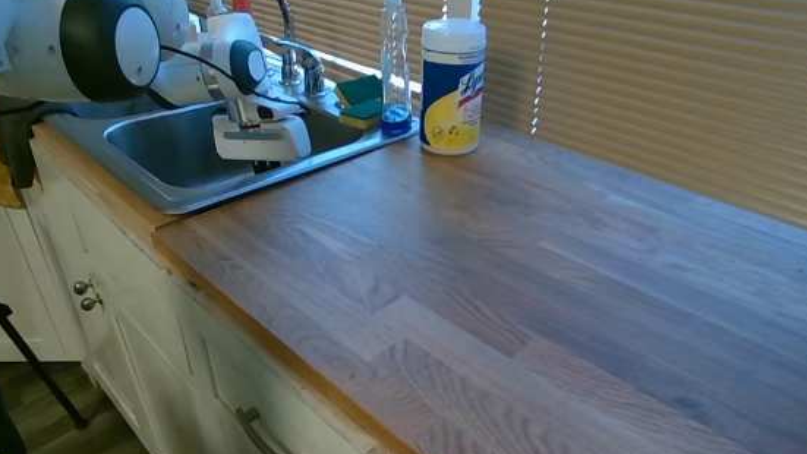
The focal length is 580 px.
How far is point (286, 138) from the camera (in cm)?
99.5
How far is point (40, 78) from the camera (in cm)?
49.6
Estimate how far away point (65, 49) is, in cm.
47.6
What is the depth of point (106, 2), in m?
0.48
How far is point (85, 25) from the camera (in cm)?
47.3
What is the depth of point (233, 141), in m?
1.06
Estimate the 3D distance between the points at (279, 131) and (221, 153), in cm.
16.0
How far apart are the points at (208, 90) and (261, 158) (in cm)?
18.8
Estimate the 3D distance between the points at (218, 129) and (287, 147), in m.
0.16
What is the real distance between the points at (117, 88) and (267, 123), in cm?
48.4
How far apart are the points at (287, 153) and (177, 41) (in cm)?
34.0
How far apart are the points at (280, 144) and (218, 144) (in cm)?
15.1
